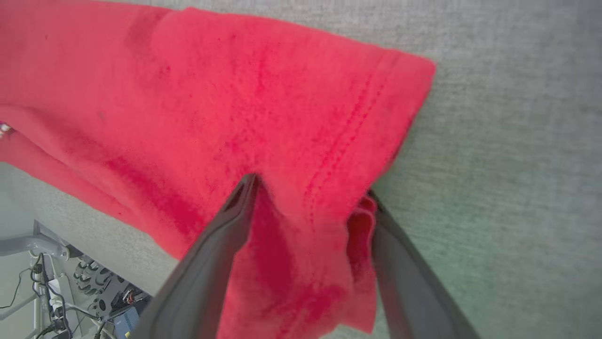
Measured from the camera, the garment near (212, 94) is 11 centimeters away.
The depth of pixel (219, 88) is 11 centimeters.
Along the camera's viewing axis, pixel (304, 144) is 9 centimeters out.
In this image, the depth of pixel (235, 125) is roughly 11 centimeters.
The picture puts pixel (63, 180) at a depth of 17 centimeters.
